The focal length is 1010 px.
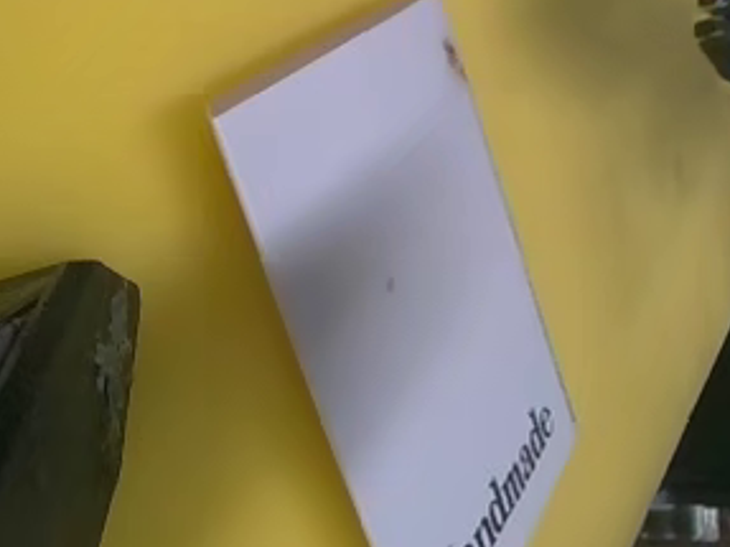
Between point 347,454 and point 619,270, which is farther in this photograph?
point 619,270

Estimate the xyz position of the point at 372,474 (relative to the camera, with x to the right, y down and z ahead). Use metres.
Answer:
(0.001, 0.026, 0.132)

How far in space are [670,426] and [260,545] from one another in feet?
0.570

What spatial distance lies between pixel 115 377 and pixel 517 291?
0.103 m

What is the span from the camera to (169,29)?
0.117 m

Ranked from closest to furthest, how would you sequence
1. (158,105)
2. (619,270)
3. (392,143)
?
(158,105) < (392,143) < (619,270)

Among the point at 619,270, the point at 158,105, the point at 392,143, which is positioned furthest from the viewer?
the point at 619,270

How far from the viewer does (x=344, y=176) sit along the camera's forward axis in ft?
0.437

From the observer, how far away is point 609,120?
0.249 meters

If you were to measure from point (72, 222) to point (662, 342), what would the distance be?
0.656 feet

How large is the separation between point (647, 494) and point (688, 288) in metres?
0.071

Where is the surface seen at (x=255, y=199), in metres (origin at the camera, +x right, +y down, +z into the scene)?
(-0.013, -0.008, 0.116)

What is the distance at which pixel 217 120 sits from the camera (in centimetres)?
11.2

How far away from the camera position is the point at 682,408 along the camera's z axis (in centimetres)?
27.8

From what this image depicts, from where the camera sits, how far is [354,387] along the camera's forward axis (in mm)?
130

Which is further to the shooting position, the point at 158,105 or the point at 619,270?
the point at 619,270

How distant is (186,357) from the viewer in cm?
11.3

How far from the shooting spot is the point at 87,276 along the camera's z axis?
8.7cm

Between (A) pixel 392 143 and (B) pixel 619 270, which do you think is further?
(B) pixel 619 270

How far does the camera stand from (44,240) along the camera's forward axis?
9.9 cm

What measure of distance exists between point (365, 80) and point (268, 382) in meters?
0.045

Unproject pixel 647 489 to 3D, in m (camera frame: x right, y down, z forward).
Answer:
(0.069, 0.053, 0.249)

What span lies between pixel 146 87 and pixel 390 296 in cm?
4.7
